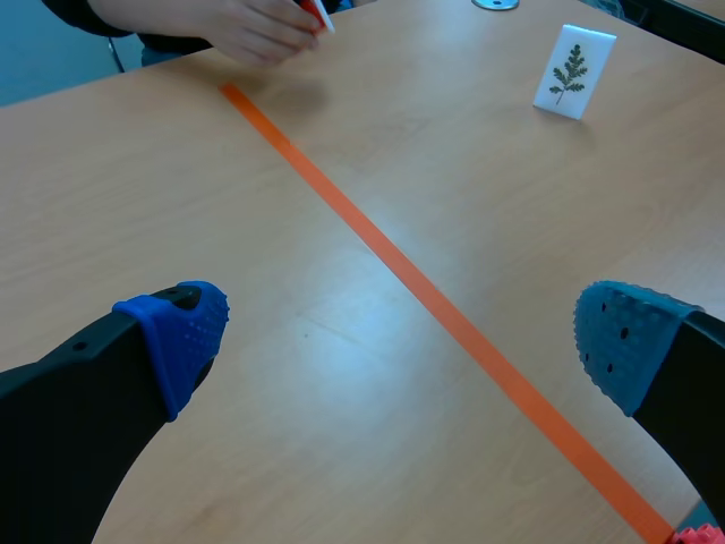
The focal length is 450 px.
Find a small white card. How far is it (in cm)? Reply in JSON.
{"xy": [574, 70], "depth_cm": 48.9}
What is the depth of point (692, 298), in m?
0.37
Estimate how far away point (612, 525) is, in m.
0.27
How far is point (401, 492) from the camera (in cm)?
27.6
